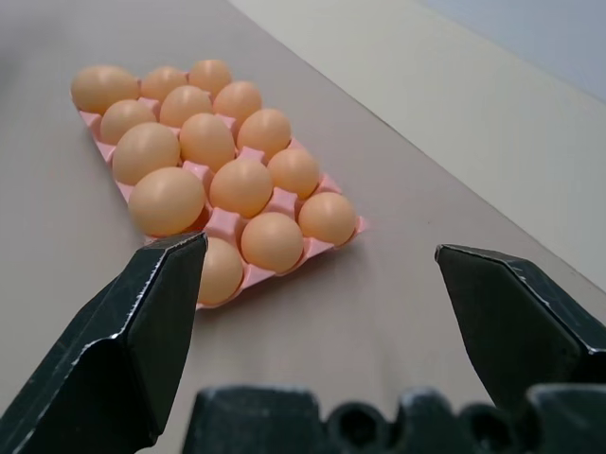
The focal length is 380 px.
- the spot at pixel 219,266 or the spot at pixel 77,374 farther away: The spot at pixel 219,266
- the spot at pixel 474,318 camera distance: 8.5 cm
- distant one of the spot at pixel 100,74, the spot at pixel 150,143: The spot at pixel 100,74
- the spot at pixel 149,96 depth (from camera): 31.2 cm
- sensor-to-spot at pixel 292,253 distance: 22.3 cm
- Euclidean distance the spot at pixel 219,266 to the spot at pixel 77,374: 15.2 cm
